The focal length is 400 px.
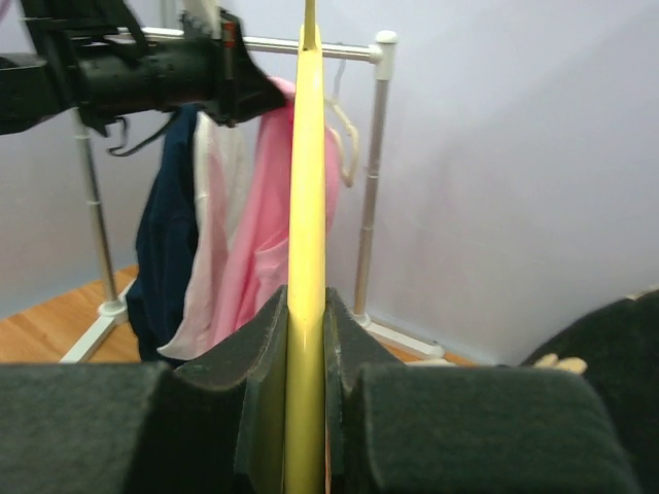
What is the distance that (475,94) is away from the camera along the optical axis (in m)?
0.69

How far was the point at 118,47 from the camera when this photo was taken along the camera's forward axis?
322 millimetres

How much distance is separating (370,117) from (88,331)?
683mm

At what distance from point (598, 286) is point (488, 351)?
246 mm

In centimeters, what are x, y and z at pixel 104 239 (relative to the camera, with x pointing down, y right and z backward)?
(-1.0, -41.3, -74.1)

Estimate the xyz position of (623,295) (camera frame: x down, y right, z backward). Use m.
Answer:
(0.086, 0.498, -0.664)

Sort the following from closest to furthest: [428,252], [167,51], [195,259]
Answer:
1. [167,51]
2. [195,259]
3. [428,252]

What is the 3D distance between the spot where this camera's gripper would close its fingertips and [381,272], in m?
0.76

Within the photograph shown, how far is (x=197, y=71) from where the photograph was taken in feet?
1.18

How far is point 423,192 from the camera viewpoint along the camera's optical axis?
2.582 ft

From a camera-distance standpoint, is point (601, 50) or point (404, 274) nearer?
point (601, 50)

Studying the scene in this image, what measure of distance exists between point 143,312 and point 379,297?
51.2 cm

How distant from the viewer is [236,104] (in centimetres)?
39.5

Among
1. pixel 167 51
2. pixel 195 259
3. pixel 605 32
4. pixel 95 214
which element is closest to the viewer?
pixel 167 51

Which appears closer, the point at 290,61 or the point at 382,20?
the point at 382,20

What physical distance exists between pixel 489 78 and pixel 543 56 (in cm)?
8.2

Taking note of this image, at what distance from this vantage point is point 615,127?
599 millimetres

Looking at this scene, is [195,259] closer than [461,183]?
Yes

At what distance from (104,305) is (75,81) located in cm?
61.1

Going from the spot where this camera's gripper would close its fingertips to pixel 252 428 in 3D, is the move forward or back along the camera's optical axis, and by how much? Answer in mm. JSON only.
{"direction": "back", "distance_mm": 87}

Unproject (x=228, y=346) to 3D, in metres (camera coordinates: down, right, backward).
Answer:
(0.023, -0.022, -0.089)

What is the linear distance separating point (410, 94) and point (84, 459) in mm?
789

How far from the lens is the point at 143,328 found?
624 mm

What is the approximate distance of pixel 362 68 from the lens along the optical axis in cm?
77.1

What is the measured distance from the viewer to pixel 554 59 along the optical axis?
2.008 feet

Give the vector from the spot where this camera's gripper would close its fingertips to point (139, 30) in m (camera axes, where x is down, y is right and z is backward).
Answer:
(-0.194, -0.146, -0.174)

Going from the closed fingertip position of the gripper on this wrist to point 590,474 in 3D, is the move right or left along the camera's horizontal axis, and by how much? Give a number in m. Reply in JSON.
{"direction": "right", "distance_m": 0.026}
